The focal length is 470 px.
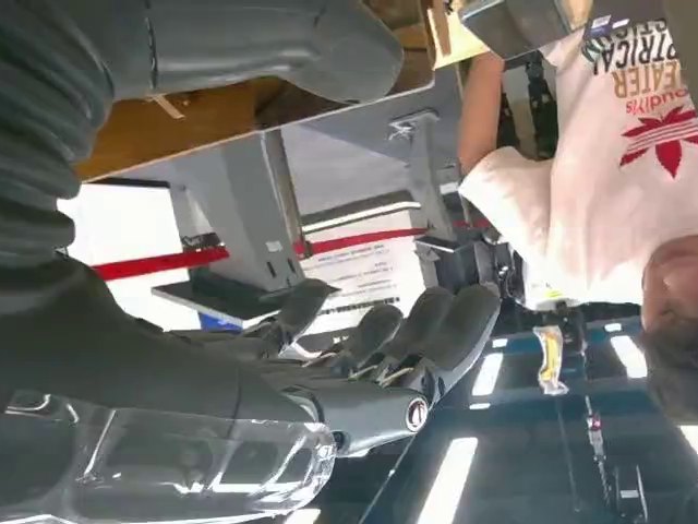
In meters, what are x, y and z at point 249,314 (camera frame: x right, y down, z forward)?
(-0.242, 0.130, 1.185)

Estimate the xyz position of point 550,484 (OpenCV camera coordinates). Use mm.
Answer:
(1429, 1580, 3205)

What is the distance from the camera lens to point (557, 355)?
1.924 metres

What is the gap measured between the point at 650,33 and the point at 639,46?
2.0 centimetres

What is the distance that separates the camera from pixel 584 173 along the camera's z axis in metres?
0.666

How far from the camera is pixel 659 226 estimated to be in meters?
0.607

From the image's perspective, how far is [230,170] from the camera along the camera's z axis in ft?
4.393

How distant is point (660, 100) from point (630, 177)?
0.108 metres

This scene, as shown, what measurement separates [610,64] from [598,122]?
0.263 ft

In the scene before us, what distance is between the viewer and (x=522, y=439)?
3.798 m

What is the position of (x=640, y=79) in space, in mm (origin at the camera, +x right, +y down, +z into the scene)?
(404, -254, 616)

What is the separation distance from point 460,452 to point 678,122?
3.313 meters

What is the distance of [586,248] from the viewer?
0.676 meters

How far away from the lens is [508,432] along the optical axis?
3.937 metres

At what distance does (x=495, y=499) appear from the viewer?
3216mm

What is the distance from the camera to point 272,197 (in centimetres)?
142.1
